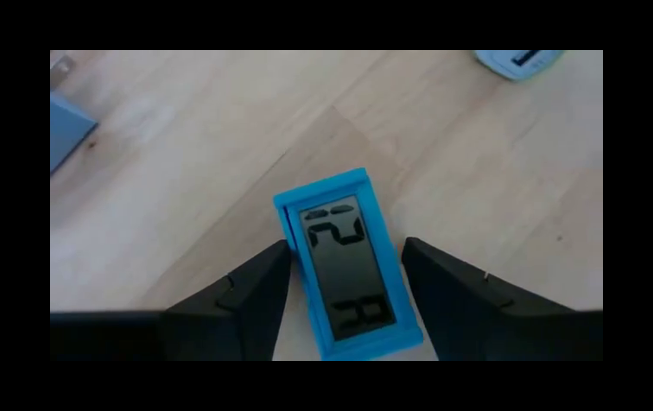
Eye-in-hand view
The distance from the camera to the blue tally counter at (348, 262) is 9.5 centimetres.
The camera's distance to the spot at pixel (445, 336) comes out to 7.9 centimetres.
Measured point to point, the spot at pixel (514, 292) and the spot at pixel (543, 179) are 6.6 centimetres apart.
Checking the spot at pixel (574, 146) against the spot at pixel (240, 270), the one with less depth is the spot at pixel (240, 270).
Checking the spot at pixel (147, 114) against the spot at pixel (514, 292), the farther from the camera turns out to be the spot at pixel (147, 114).
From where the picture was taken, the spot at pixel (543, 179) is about 10.7 centimetres away.
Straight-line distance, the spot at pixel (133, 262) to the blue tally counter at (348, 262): 8.4 centimetres.
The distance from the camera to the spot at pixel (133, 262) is 10.9 centimetres.
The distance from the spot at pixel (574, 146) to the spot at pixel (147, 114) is 17.2 centimetres.
